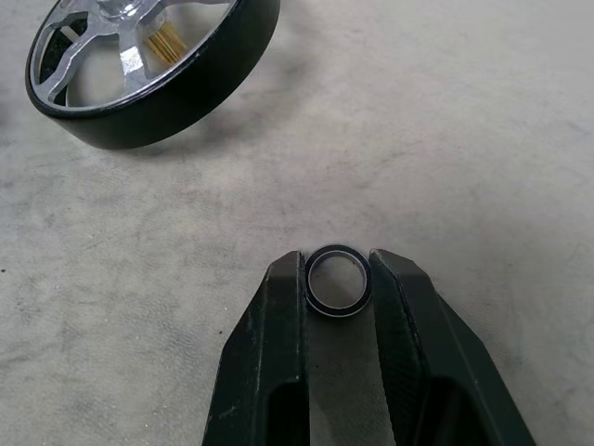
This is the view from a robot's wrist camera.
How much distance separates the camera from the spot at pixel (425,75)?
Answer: 12.9 cm.
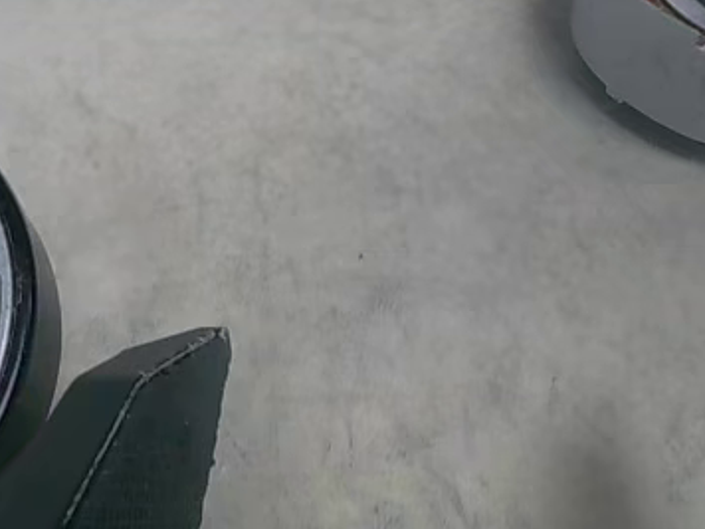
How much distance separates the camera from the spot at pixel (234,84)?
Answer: 15.8 cm.
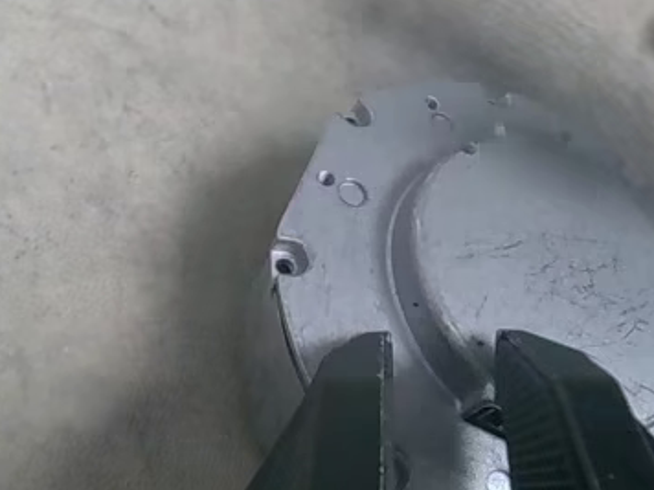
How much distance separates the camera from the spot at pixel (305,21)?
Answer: 18.1 cm.
